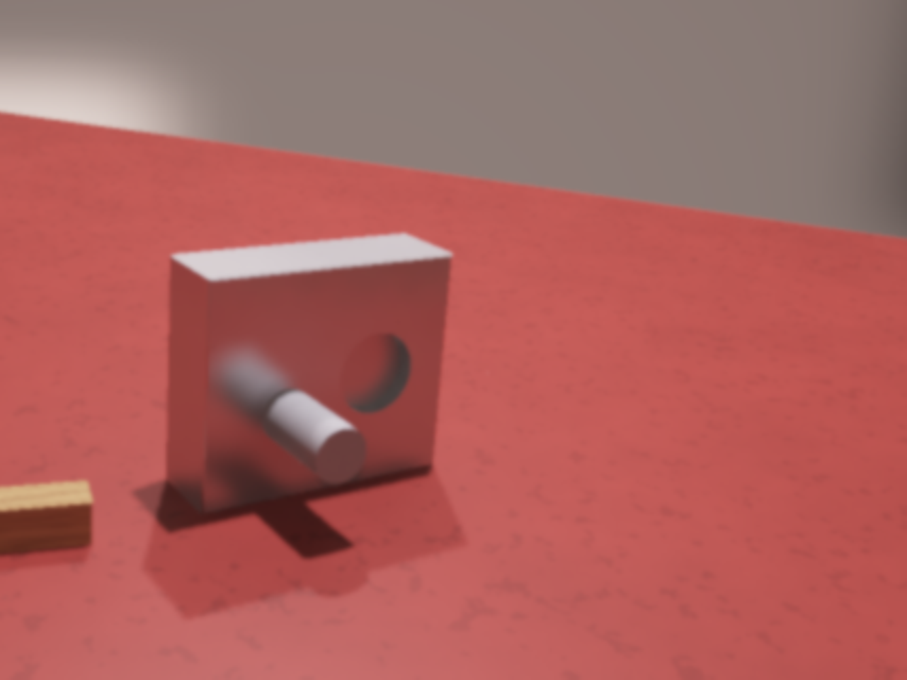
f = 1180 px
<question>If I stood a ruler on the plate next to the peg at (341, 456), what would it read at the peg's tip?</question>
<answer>3 cm</answer>
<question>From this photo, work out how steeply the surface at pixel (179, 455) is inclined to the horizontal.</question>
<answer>90 degrees</answer>
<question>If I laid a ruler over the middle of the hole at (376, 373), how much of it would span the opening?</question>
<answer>3 cm</answer>
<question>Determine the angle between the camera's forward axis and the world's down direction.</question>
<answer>72 degrees</answer>
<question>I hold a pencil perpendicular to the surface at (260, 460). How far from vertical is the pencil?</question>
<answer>90 degrees</answer>
